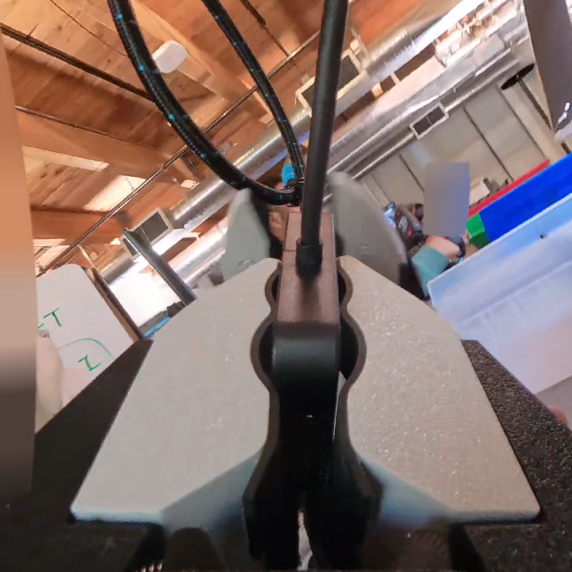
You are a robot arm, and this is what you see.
The point at <385, 409>: less than 4 centimetres from camera? (Y/N)
=> N.
Looking at this photo, what's the depth of the point at <85, 172> in cm? Answer in a sentence.
=> The point at <85, 172> lies at roughly 499.6 centimetres from the camera.
The point at <132, 80> and the point at <410, 466>: which one is nearer to the camera? Answer in a sentence.
=> Looking at the point at <132, 80> and the point at <410, 466>, what sits nearer the lens is the point at <410, 466>.
From this vantage point, how far off is the point at <351, 452> in cm? Answer in a sentence.
=> From the viewpoint of this photo, the point at <351, 452> is 7.1 centimetres away.
